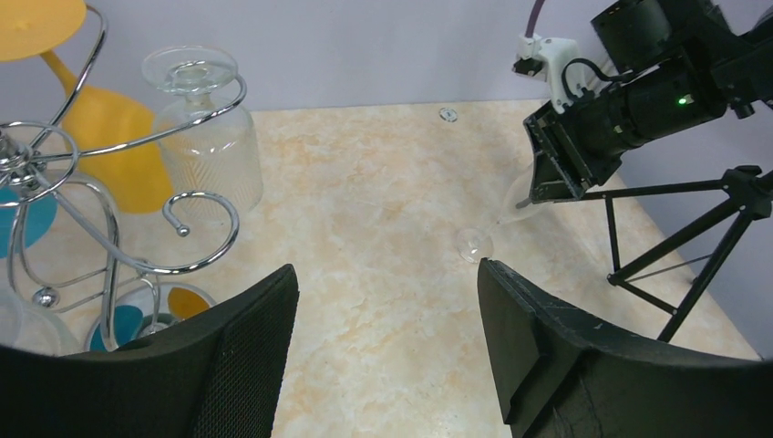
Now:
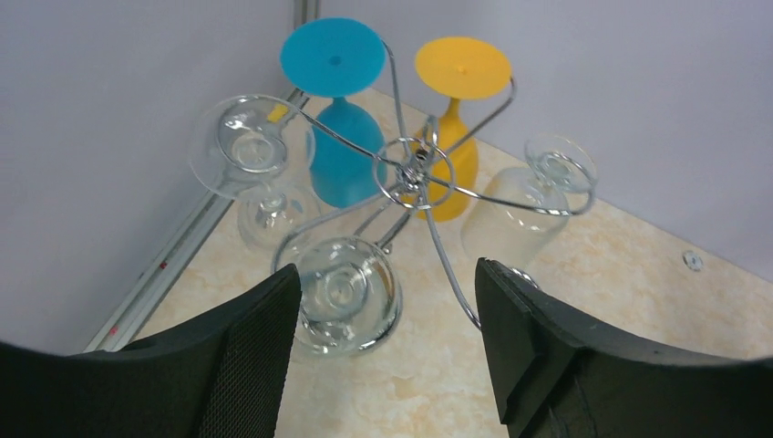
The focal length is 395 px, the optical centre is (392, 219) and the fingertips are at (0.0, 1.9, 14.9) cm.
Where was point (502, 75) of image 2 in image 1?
[77, 5]
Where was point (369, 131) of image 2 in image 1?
out of view
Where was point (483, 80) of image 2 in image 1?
[59, 22]
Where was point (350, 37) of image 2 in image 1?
out of view
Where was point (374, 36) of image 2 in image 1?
out of view
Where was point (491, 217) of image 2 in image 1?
[173, 161]
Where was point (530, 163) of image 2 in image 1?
[162, 87]
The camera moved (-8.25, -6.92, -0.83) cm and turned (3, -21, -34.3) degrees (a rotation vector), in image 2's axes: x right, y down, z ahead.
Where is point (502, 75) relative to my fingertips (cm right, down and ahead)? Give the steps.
In image 1: (77, 5)
Lens distortion: small
With the camera's turn undone = (77, 5) rotated by (-3, 21, 34.3) degrees = (397, -23)
Disparity in x = 397 - 502 = -105 px
Pixels from centre = 397 - 392 = 5 px
Depth = (focal length * move right - pixels from centre * move ahead) / disparity = (395 * (-8.25) - 5 * (-0.83)) / (-105) = (-3258.75 - (-4.15)) / (-105) = -3254.6 / (-105) = 31.0 cm
Right of the camera = (x - centre x) * depth / focal length = (502 - 392) * 31.0 / 395 = 8.6 cm
Down from the camera = (y - centre y) * depth / focal length = (75 - 219) * 31.0 / 395 = -11.3 cm
Offset = (right, down, depth) - fingertips = (8.6, -11.3, 31.0) - (0.0, 1.9, 14.9) = (8.6, -13.2, 16.1) cm
Between the fingers? no
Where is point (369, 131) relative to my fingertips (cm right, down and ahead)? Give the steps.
In image 1: out of view, so can't triangulate
Estimated depth ≈ 35.2 cm
Right of the camera = (x - centre x) * depth / focal length = (369 - 392) * 35.2 / 395 = -2.0 cm
Down from the camera = (y - centre y) * depth / focal length = (131 - 219) * 35.2 / 395 = -7.8 cm
Offset = (right, down, depth) - fingertips = (-2.0, -7.8, 35.2) - (0.0, 1.9, 14.9) = (-2.0, -9.7, 20.3) cm
Between the fingers? no
